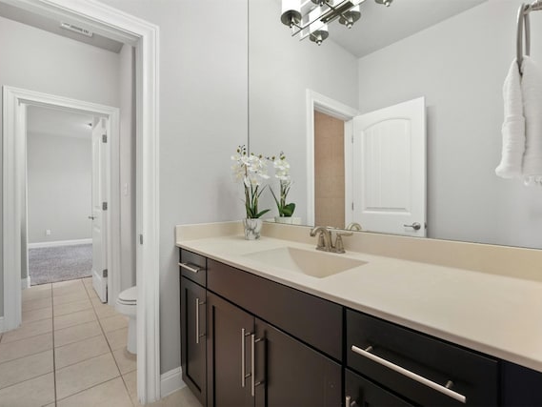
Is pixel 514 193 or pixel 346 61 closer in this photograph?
pixel 514 193

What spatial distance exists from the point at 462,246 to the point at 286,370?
2.49ft

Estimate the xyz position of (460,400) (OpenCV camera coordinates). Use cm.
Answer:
(35, 37, 52)

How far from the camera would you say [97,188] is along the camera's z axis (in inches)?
120

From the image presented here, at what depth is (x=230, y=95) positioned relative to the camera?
1796mm

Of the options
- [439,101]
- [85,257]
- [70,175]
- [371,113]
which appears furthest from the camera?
[70,175]

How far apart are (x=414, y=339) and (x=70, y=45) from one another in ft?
11.3

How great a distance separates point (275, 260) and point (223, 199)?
601 millimetres

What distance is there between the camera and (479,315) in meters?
0.61

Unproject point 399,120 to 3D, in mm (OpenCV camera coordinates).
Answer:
(546, -353, 1173)

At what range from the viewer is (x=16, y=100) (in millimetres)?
2244

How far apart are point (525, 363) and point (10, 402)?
2.20 meters

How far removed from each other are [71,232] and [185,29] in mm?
6489

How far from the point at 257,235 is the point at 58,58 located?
102 inches

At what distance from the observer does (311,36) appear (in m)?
1.57

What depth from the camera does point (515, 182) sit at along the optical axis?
881 millimetres

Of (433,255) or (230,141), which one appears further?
(230,141)

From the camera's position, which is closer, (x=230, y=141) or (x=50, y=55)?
(x=230, y=141)

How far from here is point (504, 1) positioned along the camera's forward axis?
905 mm

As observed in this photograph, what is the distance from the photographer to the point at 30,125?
197 inches

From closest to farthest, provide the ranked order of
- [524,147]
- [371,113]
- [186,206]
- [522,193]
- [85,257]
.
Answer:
1. [524,147]
2. [522,193]
3. [371,113]
4. [186,206]
5. [85,257]

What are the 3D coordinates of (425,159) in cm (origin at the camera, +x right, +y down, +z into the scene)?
(61, -17, 110)

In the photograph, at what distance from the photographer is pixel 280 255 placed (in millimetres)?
1420
